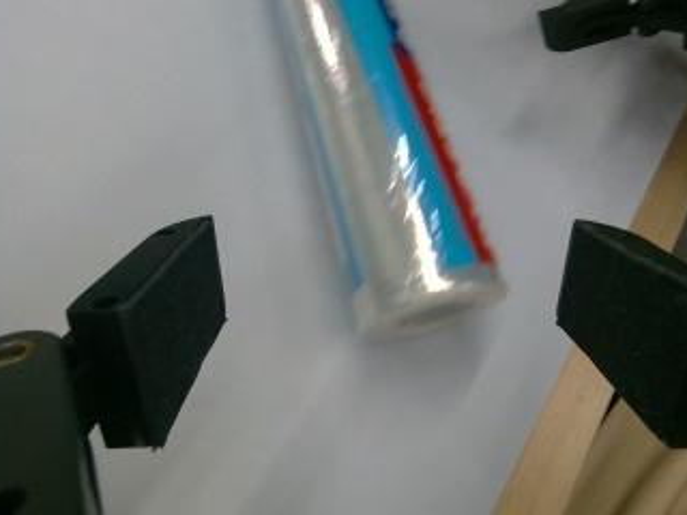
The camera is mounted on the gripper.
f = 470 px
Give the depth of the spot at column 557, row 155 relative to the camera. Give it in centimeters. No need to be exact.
26 cm.
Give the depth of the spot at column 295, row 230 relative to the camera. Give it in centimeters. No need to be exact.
22 cm.
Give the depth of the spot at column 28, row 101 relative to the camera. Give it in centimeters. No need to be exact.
24 cm.
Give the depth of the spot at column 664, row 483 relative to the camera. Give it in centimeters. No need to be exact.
18 cm.
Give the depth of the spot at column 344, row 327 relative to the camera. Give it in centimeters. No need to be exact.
20 cm.
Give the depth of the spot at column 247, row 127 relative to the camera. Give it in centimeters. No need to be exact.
24 cm.
